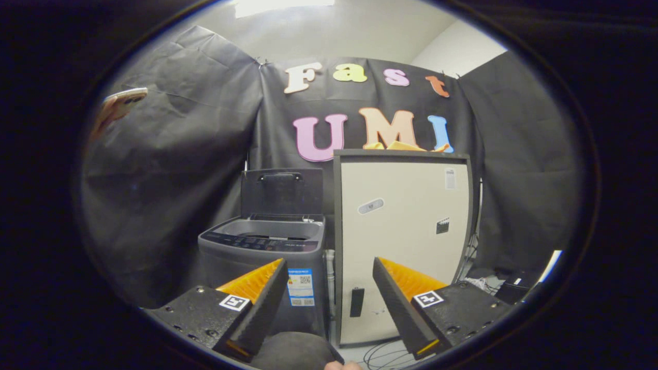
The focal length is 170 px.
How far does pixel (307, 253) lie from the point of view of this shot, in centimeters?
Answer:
34.6
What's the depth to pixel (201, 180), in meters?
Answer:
0.568
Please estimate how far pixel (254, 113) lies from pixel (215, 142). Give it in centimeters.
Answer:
34.6
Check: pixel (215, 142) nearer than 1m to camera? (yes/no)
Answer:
yes
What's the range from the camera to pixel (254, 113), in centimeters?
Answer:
81.7
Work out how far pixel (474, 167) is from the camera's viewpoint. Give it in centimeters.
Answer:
82.8
